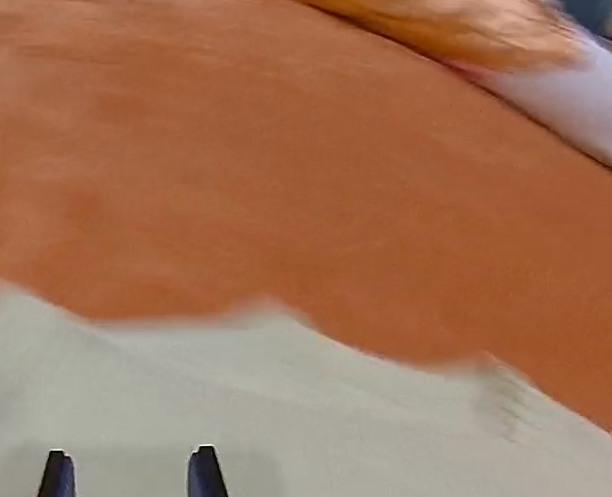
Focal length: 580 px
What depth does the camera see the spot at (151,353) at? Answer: 24.5 centimetres
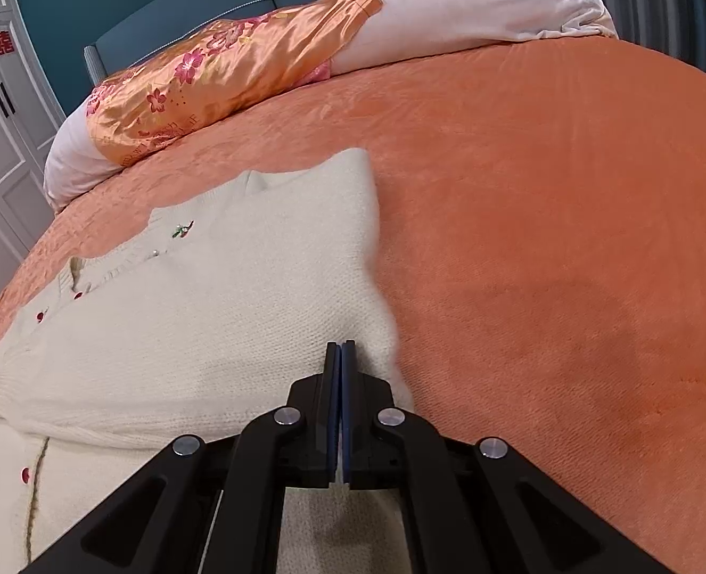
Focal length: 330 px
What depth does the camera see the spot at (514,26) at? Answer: 49.0 centimetres
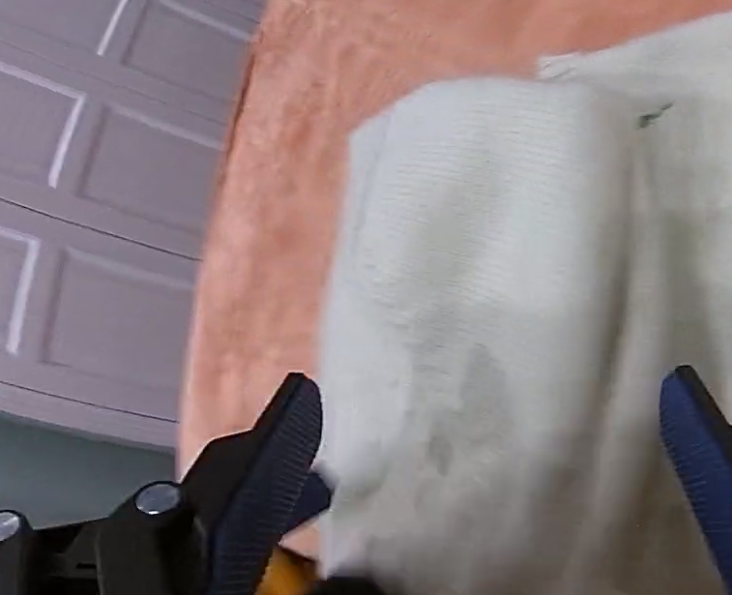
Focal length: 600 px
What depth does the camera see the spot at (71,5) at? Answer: 139.1 centimetres
